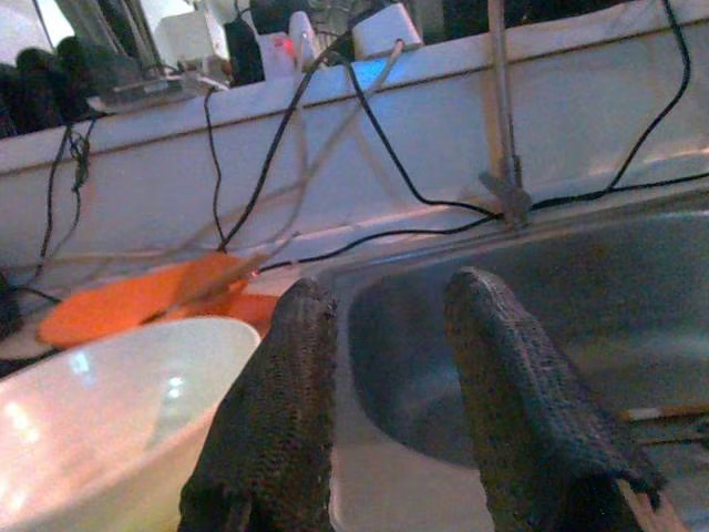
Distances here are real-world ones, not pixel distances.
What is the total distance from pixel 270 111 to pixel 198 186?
0.137m

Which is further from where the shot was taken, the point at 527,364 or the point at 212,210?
the point at 212,210

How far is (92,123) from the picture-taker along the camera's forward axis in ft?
1.784

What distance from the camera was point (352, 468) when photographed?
0.775 feet

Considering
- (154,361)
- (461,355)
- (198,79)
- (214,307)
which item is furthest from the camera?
(198,79)

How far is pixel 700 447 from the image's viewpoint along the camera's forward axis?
0.444 meters

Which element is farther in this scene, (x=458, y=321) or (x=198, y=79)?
(x=198, y=79)

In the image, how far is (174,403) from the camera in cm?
25.5

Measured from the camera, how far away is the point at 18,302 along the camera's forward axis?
602 millimetres

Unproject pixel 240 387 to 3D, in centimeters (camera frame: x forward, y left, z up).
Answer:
(6.8, 1.8, -1.8)

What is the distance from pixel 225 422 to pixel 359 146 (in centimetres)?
55.1

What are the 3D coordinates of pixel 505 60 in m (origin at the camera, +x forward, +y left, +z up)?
(0.518, -0.177, 0.247)

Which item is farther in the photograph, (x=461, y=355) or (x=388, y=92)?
(x=388, y=92)

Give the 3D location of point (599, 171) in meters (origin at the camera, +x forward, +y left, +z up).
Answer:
(0.623, -0.346, 0.139)

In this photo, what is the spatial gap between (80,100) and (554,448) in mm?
716

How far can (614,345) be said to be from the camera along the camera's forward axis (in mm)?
574

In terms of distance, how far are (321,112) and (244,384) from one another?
0.542 m

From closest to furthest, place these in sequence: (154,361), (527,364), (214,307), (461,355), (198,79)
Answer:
(527,364), (461,355), (154,361), (214,307), (198,79)

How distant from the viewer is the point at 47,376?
254 mm

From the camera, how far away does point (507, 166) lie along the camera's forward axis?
1.856ft

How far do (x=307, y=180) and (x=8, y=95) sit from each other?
426 millimetres

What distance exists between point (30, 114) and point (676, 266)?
0.868m

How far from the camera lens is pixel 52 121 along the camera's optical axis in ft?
1.972
